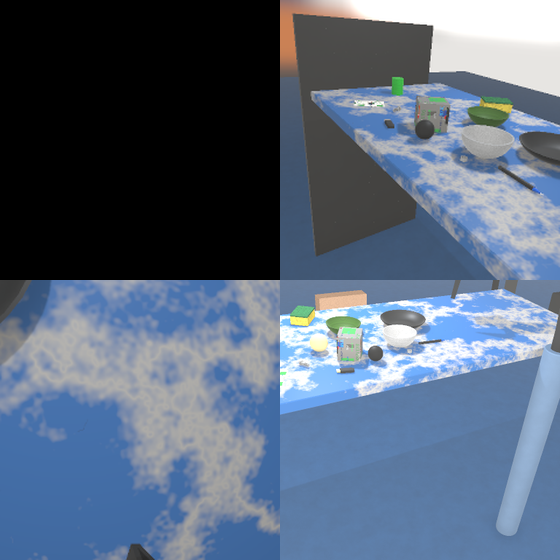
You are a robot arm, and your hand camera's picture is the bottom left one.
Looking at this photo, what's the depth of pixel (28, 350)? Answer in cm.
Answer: 18.4
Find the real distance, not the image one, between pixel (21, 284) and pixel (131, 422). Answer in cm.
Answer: 11.1
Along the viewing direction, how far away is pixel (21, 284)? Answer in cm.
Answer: 15.4
